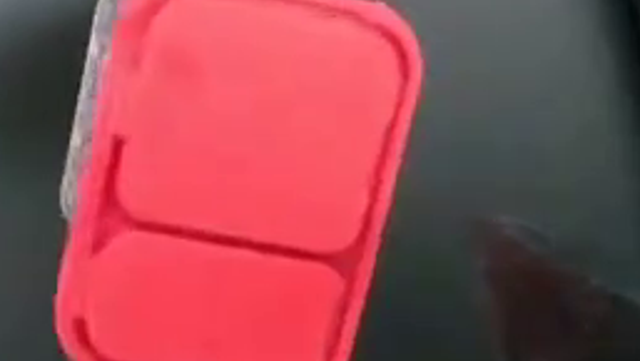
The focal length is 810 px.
1. Which is closer to the camera if you compare the spot at column 337, row 217 and the spot at column 509, row 83?
A) the spot at column 509, row 83 B) the spot at column 337, row 217
B)
2. Next, the distance between the spot at column 337, row 217 and the spot at column 110, row 163.
A) 0.04 m B) 0.02 m
A)
3. Need depth of the spot at column 504, row 178 from the camera.
A) 0.24 m B) 0.99 m C) 0.48 m
A)
